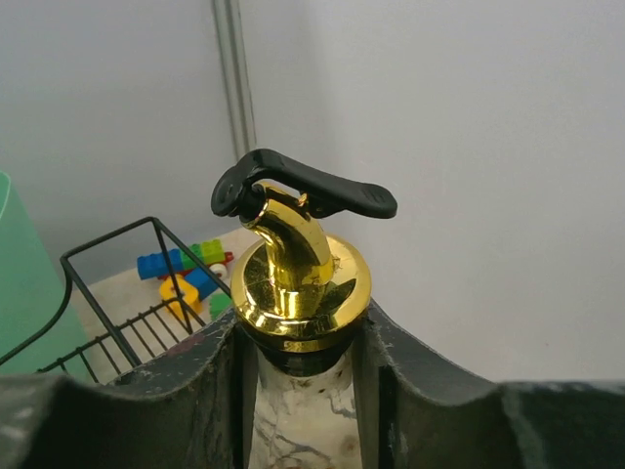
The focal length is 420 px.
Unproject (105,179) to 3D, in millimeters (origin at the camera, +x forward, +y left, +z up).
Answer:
(649, 317, 84)

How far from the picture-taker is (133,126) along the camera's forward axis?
629 millimetres

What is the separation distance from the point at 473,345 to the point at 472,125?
0.711 feet

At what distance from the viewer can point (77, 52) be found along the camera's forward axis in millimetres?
543

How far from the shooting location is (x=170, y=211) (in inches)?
29.10

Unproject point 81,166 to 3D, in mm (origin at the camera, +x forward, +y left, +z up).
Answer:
(621, 339, 99)

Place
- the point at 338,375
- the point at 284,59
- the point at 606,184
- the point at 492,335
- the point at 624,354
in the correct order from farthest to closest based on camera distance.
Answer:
the point at 284,59 → the point at 492,335 → the point at 624,354 → the point at 606,184 → the point at 338,375

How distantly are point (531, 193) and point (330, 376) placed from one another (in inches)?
9.66

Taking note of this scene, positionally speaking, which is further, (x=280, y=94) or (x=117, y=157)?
(x=117, y=157)

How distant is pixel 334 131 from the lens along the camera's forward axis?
1.634ft

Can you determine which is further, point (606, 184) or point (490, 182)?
point (490, 182)

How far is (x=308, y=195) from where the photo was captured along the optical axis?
0.10 meters

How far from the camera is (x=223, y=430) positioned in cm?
8.3

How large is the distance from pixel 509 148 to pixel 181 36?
1.601 ft

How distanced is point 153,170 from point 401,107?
1.474 ft

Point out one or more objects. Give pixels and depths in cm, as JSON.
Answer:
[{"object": "gold pourer", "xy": [299, 279], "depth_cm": 11.1}]

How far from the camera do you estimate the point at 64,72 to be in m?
0.55

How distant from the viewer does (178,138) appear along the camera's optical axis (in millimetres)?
675
